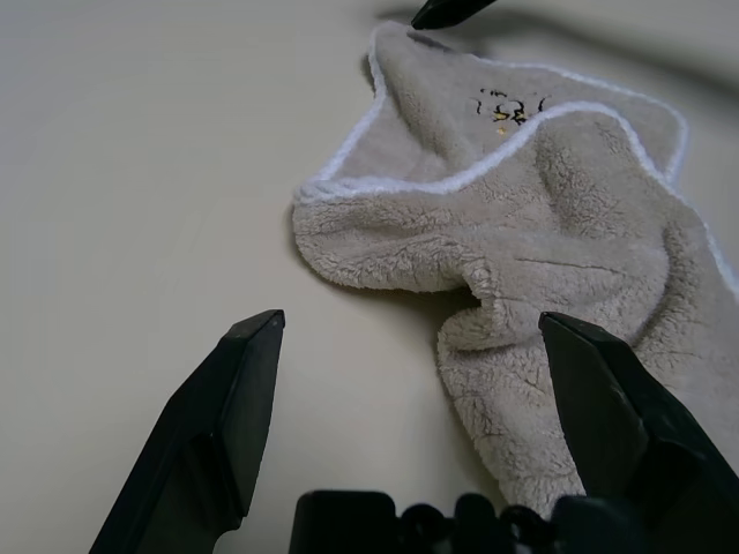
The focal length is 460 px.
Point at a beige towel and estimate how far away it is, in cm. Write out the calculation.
Pixel: (512, 181)
Endpoints: (367, 287), (697, 216)
Apparent span = √((697 − 367)² + (287 − 216)²) = 338 px
Real span ≈ 15.9 cm
Depth = focal length × real span / apparent span = 460 × 15.9 / 338 = 21.6 cm
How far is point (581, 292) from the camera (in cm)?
17.3
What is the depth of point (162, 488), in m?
0.064
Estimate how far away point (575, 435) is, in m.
0.098
